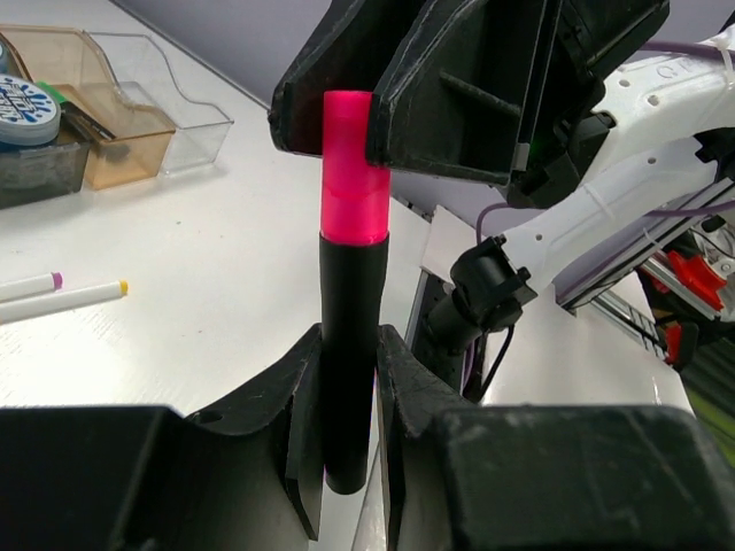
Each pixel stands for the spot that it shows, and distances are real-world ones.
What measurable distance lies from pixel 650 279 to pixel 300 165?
1175mm

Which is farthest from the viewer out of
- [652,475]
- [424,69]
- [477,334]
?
[477,334]

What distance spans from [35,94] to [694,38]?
73.6cm

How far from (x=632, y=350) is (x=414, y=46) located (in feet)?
3.105

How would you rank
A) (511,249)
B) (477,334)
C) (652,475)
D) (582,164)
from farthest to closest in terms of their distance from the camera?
(477,334) > (511,249) > (582,164) > (652,475)

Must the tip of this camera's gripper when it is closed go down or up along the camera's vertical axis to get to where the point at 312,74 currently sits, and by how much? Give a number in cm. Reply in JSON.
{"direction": "up", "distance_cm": 6.2}

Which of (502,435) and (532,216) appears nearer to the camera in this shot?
(502,435)

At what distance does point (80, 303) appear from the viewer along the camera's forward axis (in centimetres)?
35.9

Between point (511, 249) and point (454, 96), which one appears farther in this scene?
point (511, 249)

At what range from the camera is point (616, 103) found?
0.284m

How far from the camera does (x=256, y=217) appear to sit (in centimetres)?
53.4

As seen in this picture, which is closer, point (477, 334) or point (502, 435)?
point (502, 435)

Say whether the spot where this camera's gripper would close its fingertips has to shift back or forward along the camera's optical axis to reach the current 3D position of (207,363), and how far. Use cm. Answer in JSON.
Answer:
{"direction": "forward", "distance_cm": 23.8}

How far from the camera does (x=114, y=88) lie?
470 mm

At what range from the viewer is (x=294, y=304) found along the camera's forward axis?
19.02 inches

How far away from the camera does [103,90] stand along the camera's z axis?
474 millimetres

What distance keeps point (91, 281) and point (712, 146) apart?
21.14 inches

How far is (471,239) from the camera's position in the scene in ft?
2.558

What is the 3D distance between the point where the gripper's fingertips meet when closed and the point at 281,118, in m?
0.075

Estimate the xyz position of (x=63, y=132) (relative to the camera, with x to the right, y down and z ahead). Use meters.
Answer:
(-0.267, -0.130, 0.387)

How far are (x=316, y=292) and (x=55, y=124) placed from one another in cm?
28.4

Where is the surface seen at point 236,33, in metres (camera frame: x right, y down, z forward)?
(-0.210, -0.386, 0.693)

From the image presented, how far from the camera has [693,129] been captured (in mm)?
320

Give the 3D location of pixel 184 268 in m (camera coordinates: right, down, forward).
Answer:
(-0.181, -0.014, 0.435)

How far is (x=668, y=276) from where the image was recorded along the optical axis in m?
1.293

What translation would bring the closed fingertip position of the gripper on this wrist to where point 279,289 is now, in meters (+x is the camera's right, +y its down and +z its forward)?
(-0.092, -0.008, 0.334)

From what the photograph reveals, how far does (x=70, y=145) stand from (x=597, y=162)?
0.405 m
